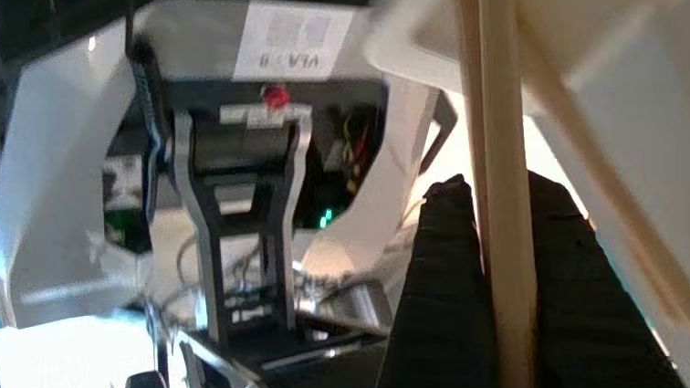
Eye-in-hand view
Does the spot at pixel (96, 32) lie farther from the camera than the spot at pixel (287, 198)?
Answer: No.
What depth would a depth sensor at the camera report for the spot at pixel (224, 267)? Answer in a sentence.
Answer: Looking through the camera, the spot at pixel (224, 267) is about 0.827 meters away.
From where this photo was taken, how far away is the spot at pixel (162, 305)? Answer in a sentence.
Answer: Looking through the camera, the spot at pixel (162, 305) is about 1.513 meters away.
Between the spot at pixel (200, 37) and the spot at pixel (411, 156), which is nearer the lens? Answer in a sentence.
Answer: Comparing the spot at pixel (411, 156) and the spot at pixel (200, 37), the smaller distance from the camera belongs to the spot at pixel (200, 37).
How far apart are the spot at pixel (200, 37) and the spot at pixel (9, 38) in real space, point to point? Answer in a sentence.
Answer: The straight-line distance between the spot at pixel (200, 37) and the spot at pixel (9, 38) is 0.167 meters.
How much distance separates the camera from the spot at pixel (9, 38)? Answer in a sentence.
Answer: The spot at pixel (9, 38) is at a depth of 0.578 meters.
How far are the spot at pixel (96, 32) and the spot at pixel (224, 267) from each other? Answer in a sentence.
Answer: The estimated distance from the spot at pixel (224, 267) to the spot at pixel (96, 32) is 0.378 meters.
